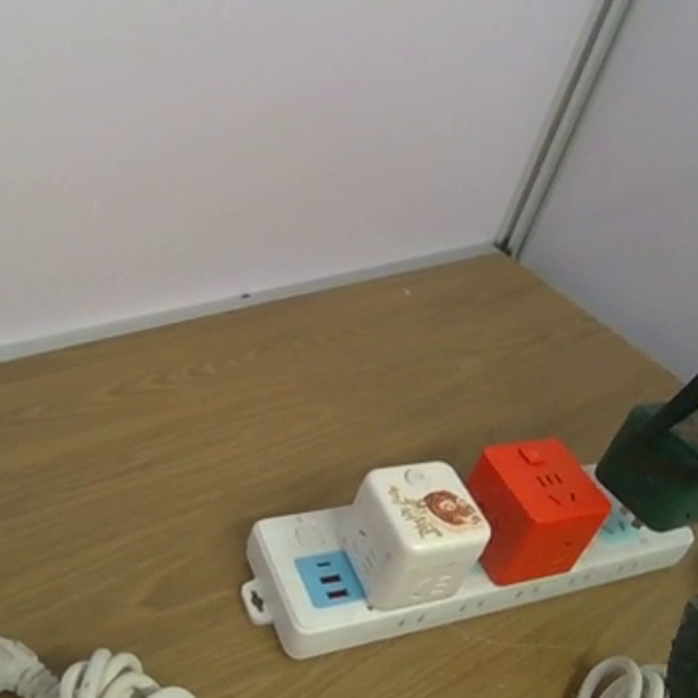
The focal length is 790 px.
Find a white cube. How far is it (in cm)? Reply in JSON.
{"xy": [415, 531], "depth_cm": 39.8}
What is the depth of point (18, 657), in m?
0.368
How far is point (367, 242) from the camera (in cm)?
78.5
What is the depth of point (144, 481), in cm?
50.2
